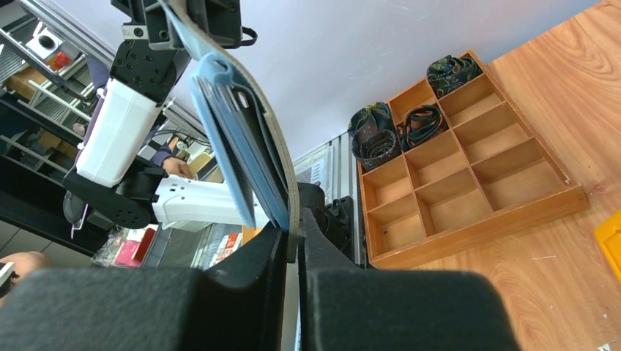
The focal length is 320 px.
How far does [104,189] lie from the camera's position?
0.432m

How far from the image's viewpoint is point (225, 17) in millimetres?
221

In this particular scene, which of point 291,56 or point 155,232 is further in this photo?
point 155,232

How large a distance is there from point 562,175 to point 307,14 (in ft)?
1.561

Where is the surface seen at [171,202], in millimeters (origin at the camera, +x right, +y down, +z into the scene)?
(-200, 43, 461)

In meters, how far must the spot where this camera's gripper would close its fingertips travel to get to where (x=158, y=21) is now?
0.160

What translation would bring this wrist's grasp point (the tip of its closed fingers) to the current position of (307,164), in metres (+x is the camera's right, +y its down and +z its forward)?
(0.005, -0.042, 0.662)

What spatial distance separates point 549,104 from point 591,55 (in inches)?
3.59

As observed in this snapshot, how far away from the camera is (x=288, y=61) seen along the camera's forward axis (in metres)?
0.656

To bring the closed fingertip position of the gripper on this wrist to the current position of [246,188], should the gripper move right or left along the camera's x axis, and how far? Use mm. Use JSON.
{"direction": "left", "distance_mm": 18}

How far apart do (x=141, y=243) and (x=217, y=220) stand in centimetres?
337.5

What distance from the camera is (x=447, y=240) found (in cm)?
40.0

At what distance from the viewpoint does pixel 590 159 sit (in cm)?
37.5

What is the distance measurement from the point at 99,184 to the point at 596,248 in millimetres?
599

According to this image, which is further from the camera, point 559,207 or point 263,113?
point 559,207

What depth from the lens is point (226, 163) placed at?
116 millimetres

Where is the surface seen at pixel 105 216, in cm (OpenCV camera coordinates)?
(-29.7, 6.2, 45.8)

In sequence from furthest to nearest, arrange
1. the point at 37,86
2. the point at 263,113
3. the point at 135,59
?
the point at 37,86, the point at 135,59, the point at 263,113

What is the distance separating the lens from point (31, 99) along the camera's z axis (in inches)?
141.91

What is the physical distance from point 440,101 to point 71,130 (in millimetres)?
4558

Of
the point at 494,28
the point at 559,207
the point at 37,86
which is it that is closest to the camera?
the point at 559,207

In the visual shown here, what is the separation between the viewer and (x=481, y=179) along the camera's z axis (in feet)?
1.429

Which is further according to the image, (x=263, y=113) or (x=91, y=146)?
(x=91, y=146)

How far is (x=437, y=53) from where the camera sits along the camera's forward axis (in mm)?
613

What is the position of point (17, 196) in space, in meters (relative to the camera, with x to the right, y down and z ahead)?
(-3.226, 0.252, 3.466)

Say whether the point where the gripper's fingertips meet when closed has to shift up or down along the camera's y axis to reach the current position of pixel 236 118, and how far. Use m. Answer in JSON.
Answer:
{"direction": "up", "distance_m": 0.038}

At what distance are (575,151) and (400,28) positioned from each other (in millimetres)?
352
